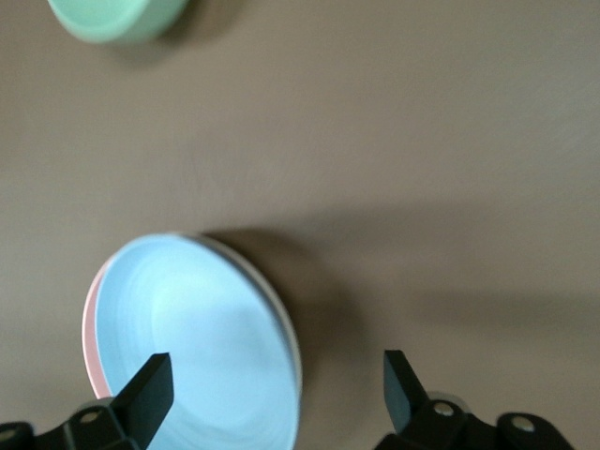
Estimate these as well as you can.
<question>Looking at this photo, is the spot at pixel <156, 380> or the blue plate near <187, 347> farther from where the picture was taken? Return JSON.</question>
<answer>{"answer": "blue plate near <187, 347>"}</answer>
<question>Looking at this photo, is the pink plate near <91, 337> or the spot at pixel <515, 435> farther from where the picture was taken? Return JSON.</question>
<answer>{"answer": "pink plate near <91, 337>"}</answer>
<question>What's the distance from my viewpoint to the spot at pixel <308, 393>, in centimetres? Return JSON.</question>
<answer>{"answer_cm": 27.5}</answer>
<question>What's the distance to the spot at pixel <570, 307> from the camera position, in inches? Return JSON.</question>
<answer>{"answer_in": 7.8}</answer>
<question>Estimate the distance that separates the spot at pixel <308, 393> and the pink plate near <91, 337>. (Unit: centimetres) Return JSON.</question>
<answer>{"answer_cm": 18.7}</answer>
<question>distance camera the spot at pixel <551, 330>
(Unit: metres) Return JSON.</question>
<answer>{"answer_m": 0.203}</answer>
